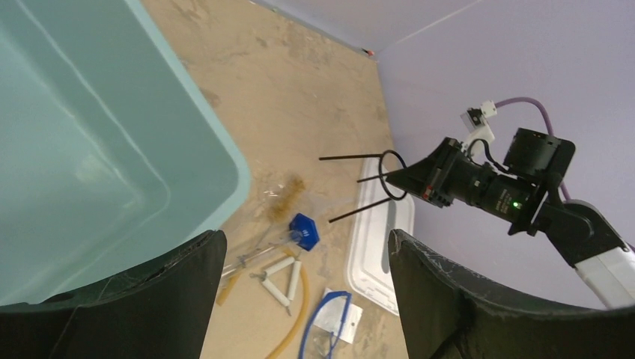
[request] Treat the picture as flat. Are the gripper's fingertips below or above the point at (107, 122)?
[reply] below
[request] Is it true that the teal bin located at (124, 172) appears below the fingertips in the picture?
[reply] no
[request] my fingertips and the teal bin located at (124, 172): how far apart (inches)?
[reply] 10.2 in
